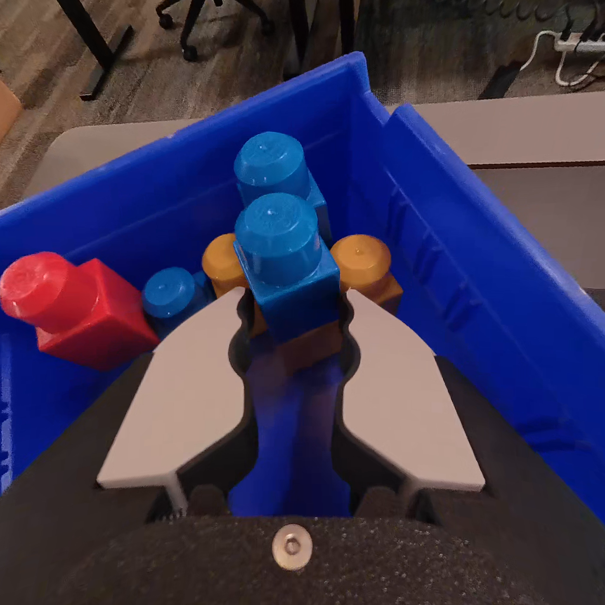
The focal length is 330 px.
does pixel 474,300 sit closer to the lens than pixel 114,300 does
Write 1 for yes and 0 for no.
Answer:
1
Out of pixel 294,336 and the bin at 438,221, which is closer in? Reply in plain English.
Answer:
Between pixel 294,336 and the bin at 438,221, the lens is nearest to the bin at 438,221.
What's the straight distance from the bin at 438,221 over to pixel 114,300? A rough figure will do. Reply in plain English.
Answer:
As the crow flies, the bin at 438,221 to pixel 114,300 is 13 cm.
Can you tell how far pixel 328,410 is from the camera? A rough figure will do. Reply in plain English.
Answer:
The distance from the camera to pixel 328,410 comes out to 17 cm.
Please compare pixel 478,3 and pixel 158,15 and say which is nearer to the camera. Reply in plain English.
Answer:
Comparing pixel 478,3 with pixel 158,15, the nearer to the camera is pixel 478,3.
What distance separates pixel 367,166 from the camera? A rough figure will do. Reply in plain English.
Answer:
Along the camera's viewing axis, pixel 367,166 is 15 cm out.
